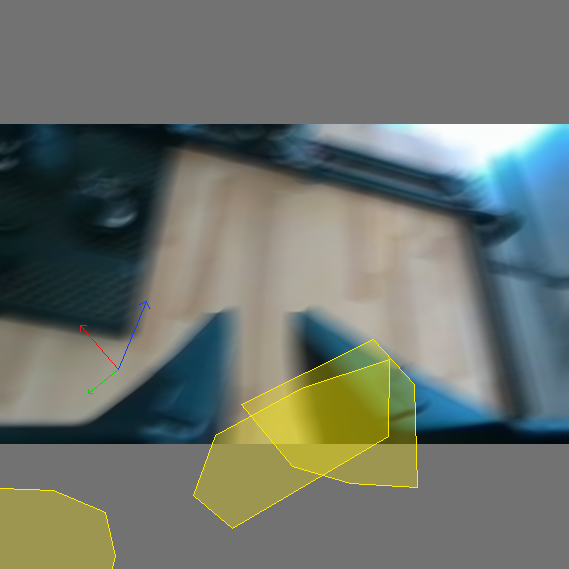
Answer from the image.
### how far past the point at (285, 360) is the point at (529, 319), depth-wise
around 1409 mm

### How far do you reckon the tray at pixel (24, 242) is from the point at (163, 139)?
around 352 mm

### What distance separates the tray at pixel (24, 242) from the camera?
around 332 mm

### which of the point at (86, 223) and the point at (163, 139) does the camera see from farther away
the point at (163, 139)

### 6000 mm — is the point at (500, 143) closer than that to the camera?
yes

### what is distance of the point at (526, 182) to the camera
around 2464 mm

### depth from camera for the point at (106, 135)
around 605 mm

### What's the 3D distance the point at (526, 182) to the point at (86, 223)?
around 2512 mm

